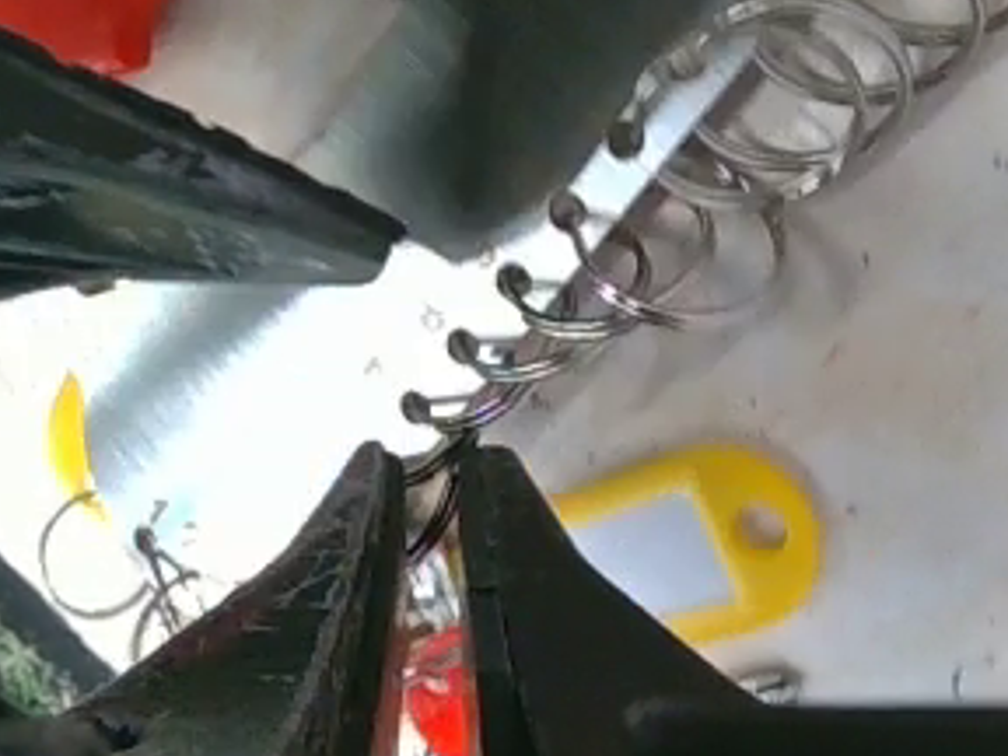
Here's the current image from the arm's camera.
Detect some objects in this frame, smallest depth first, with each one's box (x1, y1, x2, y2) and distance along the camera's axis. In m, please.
metal key ring: [662, 28, 872, 210]; 0.142 m
metal key ring: [497, 238, 651, 346]; 0.154 m
yellow key tag: [553, 444, 822, 648]; 0.155 m
metal key ring: [444, 329, 578, 385]; 0.159 m
metal key ring: [399, 382, 528, 438]; 0.162 m
yellow key tag: [46, 374, 108, 518]; 0.199 m

